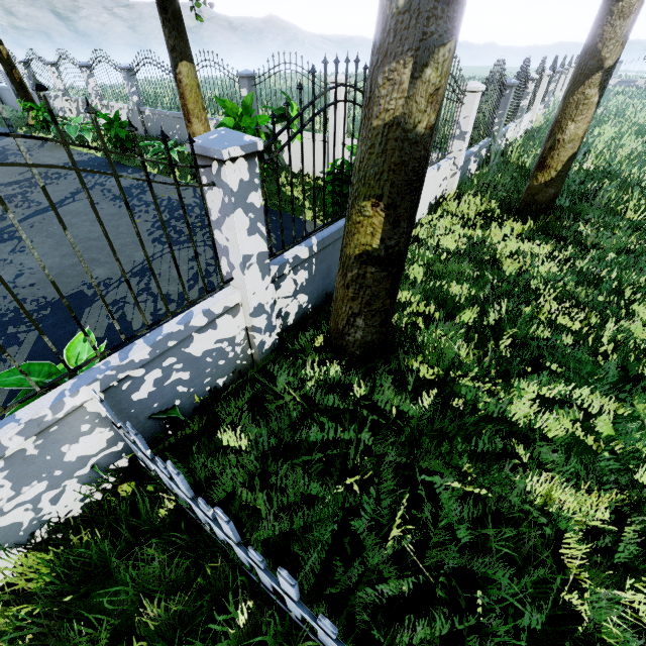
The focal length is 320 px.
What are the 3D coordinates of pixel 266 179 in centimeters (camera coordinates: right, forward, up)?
(-169, 977, 435)

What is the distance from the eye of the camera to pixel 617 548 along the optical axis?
8.45ft

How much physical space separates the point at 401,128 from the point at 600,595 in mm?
3429

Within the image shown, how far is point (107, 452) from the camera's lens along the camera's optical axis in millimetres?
2756

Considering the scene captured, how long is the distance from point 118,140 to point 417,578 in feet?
44.9

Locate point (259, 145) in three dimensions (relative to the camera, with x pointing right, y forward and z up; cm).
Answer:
(-51, 262, 144)

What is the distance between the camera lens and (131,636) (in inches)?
89.2

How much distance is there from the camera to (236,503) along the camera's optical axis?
2.54 m

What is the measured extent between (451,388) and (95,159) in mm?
14091

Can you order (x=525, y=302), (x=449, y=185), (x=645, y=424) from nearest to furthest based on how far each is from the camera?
(x=645, y=424) < (x=525, y=302) < (x=449, y=185)

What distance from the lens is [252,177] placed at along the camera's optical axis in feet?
8.99

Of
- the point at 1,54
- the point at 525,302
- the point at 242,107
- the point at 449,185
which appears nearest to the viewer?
the point at 525,302

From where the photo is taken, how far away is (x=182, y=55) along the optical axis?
8.04m

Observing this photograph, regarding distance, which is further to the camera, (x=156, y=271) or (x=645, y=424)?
(x=156, y=271)

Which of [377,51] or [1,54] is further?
[1,54]

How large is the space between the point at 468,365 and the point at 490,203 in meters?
5.03

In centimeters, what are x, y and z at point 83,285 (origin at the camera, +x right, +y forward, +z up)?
(-409, 552, 65)

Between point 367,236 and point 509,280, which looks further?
point 509,280

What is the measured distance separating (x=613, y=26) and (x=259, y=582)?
8028 millimetres

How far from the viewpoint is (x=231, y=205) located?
2.68 metres

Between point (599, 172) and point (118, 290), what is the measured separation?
38.6ft

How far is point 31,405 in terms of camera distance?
2213 mm

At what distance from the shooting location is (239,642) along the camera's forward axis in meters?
2.18
